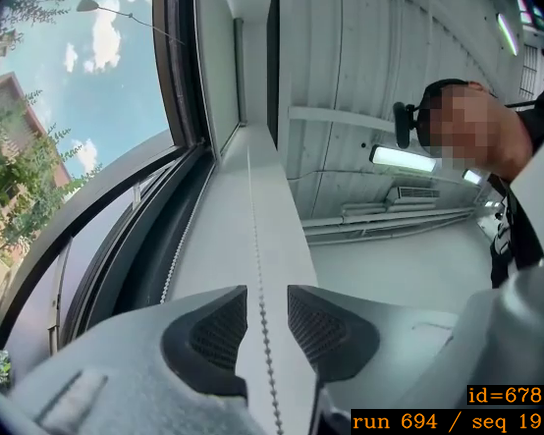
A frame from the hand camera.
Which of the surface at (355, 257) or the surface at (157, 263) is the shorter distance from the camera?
The surface at (157, 263).
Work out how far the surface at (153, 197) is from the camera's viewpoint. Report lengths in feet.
0.7 feet.
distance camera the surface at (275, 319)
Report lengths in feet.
0.6 feet.
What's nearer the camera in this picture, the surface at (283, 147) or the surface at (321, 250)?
The surface at (283, 147).
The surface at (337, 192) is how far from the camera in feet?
6.3 feet.
